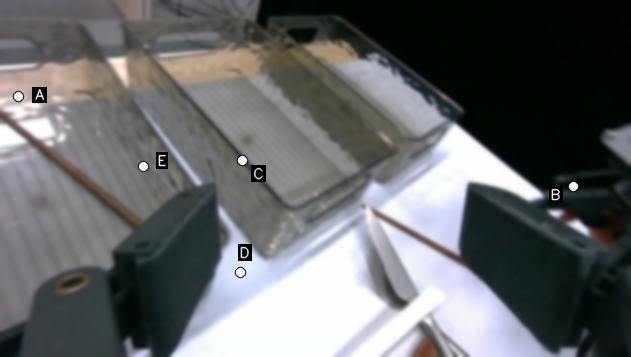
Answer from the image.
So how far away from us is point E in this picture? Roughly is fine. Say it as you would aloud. Eleven inches.
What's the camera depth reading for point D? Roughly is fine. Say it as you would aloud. Ten inches.
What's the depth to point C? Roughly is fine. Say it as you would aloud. Ten inches.
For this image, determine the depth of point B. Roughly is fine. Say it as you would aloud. Twelve inches.
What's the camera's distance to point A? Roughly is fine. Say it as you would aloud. Twelve inches.
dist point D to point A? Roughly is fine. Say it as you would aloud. Ten inches.
